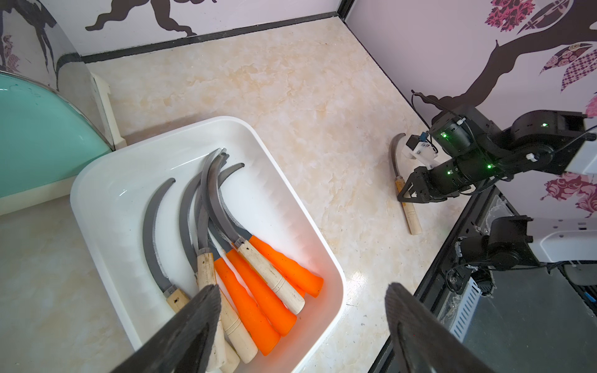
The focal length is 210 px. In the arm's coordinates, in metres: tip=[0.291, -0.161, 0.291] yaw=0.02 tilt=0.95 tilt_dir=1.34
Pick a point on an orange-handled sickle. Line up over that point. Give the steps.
Orange-handled sickle: pixel (266, 337)
Going straight down, the gripper lands at: (246, 287)
Offset right in the picture: about 0.034 m
Offset up in the picture: about -0.061 m
Picture right, in the arm's axes = (cos(yaw), sin(yaw)) = (cos(0.02), sin(0.02)) = (1.000, 0.020)
Picture up, in the arm's axes = (-sin(yaw), cos(yaw)) = (-0.020, 1.000)
Move = offset right * picture right + offset up * picture up = 0.034 * (1.000, 0.020) + (-0.061) * (-0.020, 1.000) = (0.035, -0.060) m
Goal = tip + move = (0.291, -0.161) + (0.035, -0.060) = (0.326, -0.221) m
Distance to move = sqrt(0.035^2 + (-0.060)^2) = 0.069 m
Already lined up (within 0.02 m)? 0.069 >= 0.02, so no
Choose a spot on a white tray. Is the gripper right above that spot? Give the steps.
White tray: pixel (115, 185)
Going straight down, the gripper lands at: (246, 287)
Offset right in the picture: about -0.196 m
Offset up in the picture: about 0.123 m
Picture right, in the arm's axes = (cos(yaw), sin(yaw)) = (cos(0.02), sin(0.02)) = (1.000, 0.020)
Picture up, in the arm's axes = (-sin(yaw), cos(yaw)) = (-0.020, 1.000)
Move = offset right * picture right + offset up * picture up = -0.196 * (1.000, 0.020) + 0.123 * (-0.020, 1.000) = (-0.198, 0.119) m
Goal = tip + move = (0.291, -0.161) + (-0.198, 0.119) = (0.093, -0.042) m
Distance to move = sqrt((-0.198)^2 + 0.119^2) = 0.231 m
Lined up (within 0.02 m)? 0.231 >= 0.02, so no
